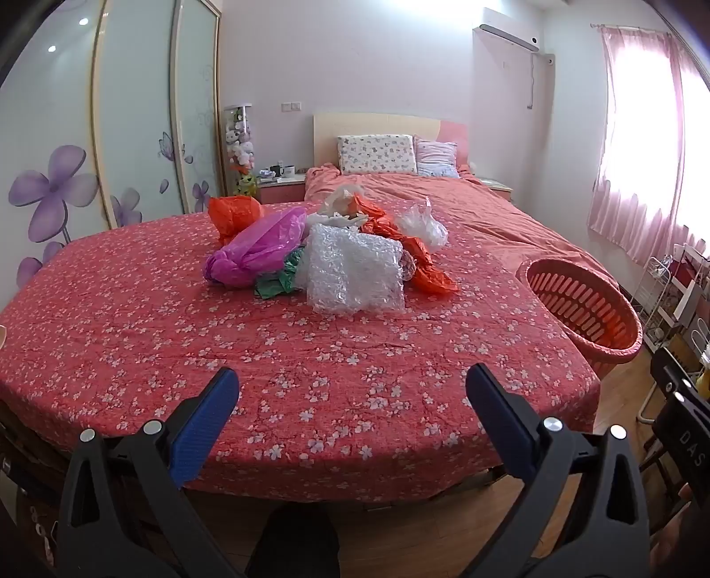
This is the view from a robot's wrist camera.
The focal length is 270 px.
Q: I want the depth gap: how far behind point (x=288, y=499) is the flowered red table cover at (x=133, y=338)?
Options: 2.3 cm | 4.8 cm
A: 4.8 cm
Q: Which lies at the greater depth: point (x=438, y=443) or point (x=171, y=185)?
Options: point (x=171, y=185) | point (x=438, y=443)
A: point (x=171, y=185)
Q: How far does point (x=212, y=158) sit from the flowered red table cover at (x=133, y=338)?
Options: 229.5 cm | 497.7 cm
A: 229.5 cm
Q: Estimate the true distance between point (x=452, y=423) and point (x=288, y=499).
Options: 37.1 cm | 24.4 cm | 16.0 cm | 56.5 cm
A: 16.0 cm
